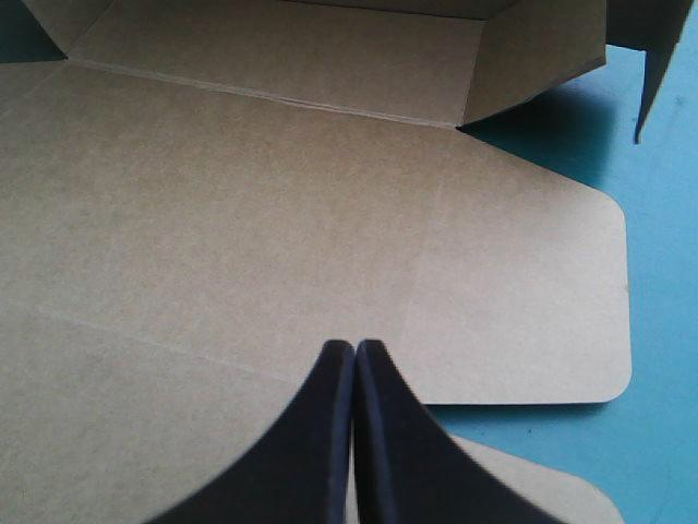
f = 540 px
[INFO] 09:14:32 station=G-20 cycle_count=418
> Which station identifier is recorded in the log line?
The recorded station identifier is G-20.
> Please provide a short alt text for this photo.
A dark gripper reaches over a creased brown object with flaps on a blue surface.
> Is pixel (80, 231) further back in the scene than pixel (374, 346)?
yes
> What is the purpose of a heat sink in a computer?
A heat sink draws heat away from components such as the processor and disperses it to keep them cool.
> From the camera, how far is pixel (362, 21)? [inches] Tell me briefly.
The distance between the lens and pixel (362, 21) is 15.1 inches.
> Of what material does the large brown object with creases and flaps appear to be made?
Cardboard
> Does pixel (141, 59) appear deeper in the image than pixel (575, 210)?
yes
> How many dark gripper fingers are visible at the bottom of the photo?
Two
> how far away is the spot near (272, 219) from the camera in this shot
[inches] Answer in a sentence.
The spot near (272, 219) appears at a camera distance of 11.5 inches.
